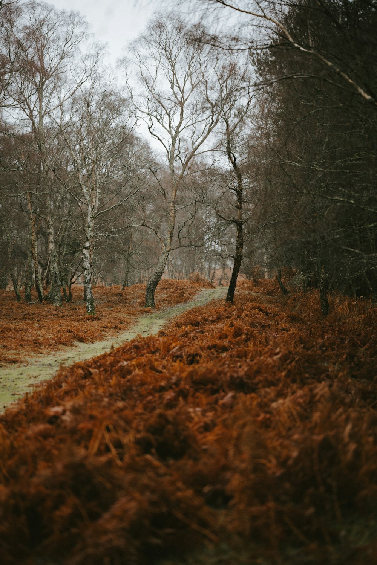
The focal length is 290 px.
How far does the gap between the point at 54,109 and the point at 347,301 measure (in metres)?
18.2

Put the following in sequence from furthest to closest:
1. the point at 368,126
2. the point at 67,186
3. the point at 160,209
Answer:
the point at 160,209 → the point at 67,186 → the point at 368,126

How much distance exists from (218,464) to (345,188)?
17.7 ft

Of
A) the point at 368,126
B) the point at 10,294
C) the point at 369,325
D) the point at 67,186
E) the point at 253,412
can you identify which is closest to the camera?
the point at 253,412

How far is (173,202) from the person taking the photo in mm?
17375

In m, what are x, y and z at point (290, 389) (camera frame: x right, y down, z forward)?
(1.14, 1.20, 3.23)

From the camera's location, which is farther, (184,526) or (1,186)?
(1,186)

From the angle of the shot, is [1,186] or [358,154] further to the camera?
[1,186]

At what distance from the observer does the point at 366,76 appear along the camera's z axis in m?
4.11

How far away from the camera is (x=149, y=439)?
236cm

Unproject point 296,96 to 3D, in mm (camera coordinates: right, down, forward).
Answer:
(2316, -3998, 6215)

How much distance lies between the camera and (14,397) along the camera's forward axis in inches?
168

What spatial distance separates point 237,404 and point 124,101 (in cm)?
1710

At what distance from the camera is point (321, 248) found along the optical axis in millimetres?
6371

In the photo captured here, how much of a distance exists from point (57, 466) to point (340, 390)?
125 inches

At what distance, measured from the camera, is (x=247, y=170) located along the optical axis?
44.9 feet

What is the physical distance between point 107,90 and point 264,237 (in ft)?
37.7

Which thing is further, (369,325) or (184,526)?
(369,325)

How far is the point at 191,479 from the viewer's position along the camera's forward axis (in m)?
1.91

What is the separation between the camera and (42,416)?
2928mm

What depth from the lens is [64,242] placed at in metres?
19.3

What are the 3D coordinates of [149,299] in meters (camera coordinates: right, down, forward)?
(-2.29, 0.99, 17.14)

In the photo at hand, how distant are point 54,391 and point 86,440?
6.10 ft
